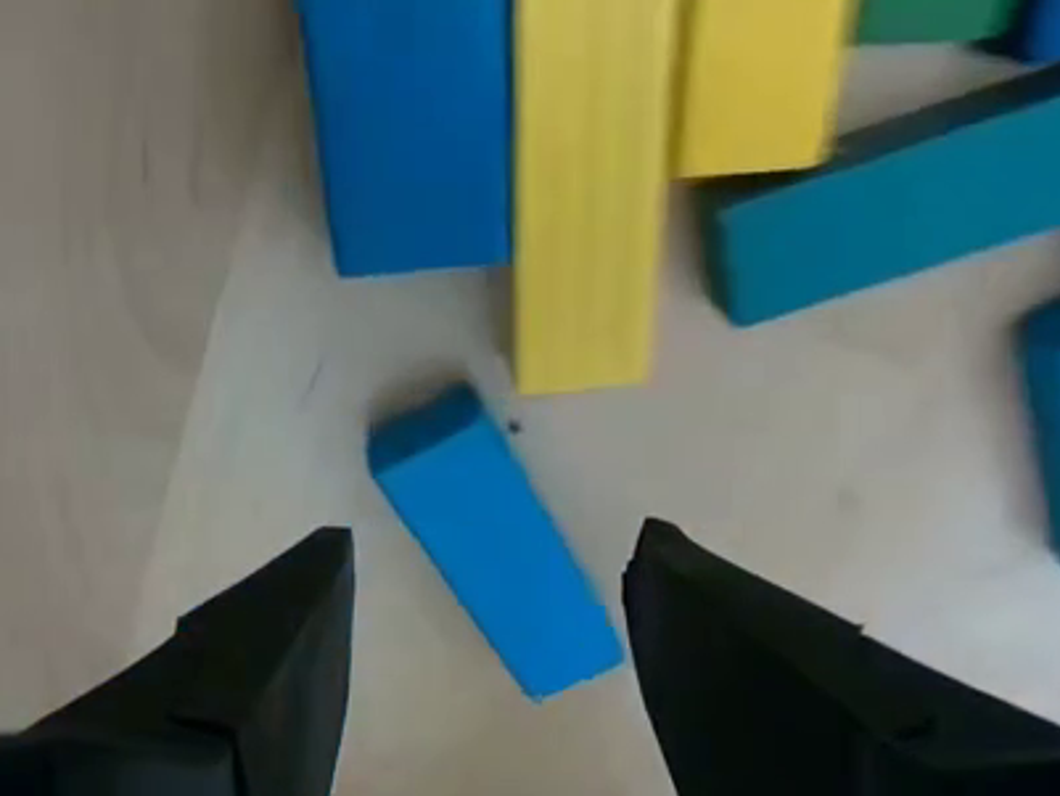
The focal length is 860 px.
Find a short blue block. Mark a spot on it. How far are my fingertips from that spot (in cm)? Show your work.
Where the fingertips would meet: pixel (502, 555), depth ≈ 10.9 cm
Short blue block: pixel (492, 543), depth ≈ 16.9 cm
Forward = object depth − fingertip depth = 16.9 − 10.9 = 6.0 cm
Right of the fingertips ≈ 0.4 cm
Down from the fingertips ≈ 0.8 cm
Distance = √(forward² + right² + down²) = √(6.0² + 0.4² + 0.8²) = 6.1 cm
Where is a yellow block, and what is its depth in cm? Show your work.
Position in the image: (590, 154)
Opposite edges: (514, 165), (667, 165)
Apparent size = 667 − 514 = 153 px
Physical size ≈ 2.4 cm
Depth = focal length × physical size ÷ apparent size = 860 × 2.4 ÷ 153 = 13.5 cm
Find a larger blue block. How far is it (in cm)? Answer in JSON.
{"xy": [395, 91], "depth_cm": 12.6}
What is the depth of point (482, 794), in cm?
22.9
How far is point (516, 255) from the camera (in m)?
0.142
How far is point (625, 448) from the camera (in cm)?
17.8
